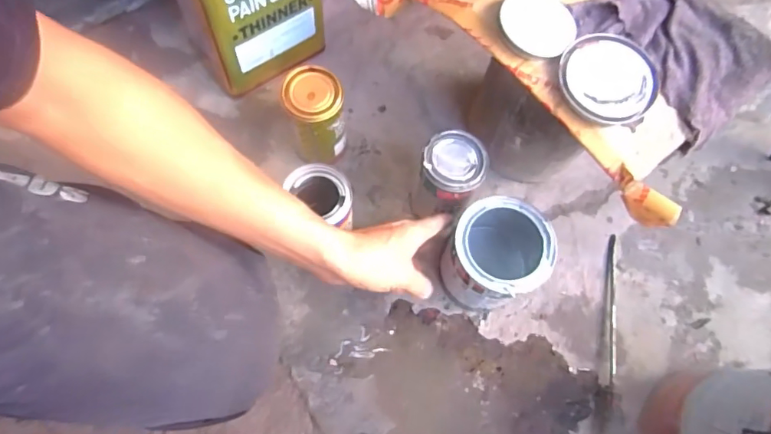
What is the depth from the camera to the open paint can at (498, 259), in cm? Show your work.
Edge pixels: (442, 253), (557, 252)
Physical span across the line of sight ~ 13.0 cm
Span in the image = sqrt((557 - 442)**2 + (253 - 252)**2) = 115 px
Focal length ~ 490 px
Depth = focal length * physical span / span in the image = 490 * 13.0 / 115 = 55.4 cm
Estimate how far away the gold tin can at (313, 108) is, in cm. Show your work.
Edge pixels: (311, 65), (316, 162)
Physical span across the line of sight ~ 12.3 cm
Span in the image = sqrt((316 - 311)**2 + (162 - 65)**2) = 97 px
Depth = focal length * physical span / span in the image = 490 * 12.3 / 97 = 62.1 cm
